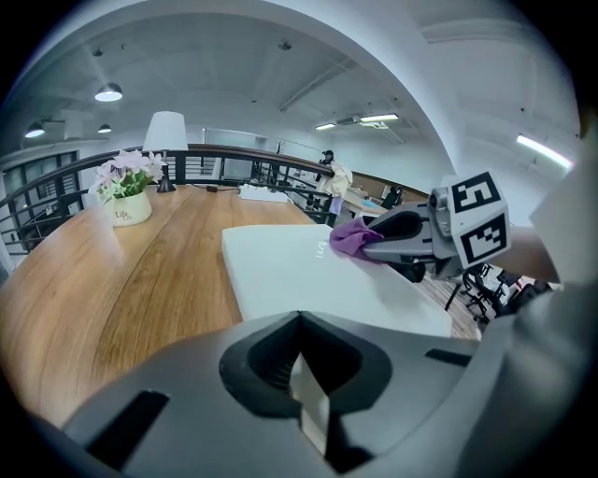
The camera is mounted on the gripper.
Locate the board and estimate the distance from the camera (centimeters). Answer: 300,272, 16.4 cm
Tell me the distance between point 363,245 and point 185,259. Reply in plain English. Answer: Measured in 3D, the distance from point 363,245 to point 185,259 is 30.8 cm.
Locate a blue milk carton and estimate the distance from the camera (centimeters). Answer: There isn't a blue milk carton in this view.
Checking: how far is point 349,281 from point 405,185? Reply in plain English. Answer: The real-world distance between point 349,281 and point 405,185 is approximately 467.4 cm.
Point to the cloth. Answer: 350,237
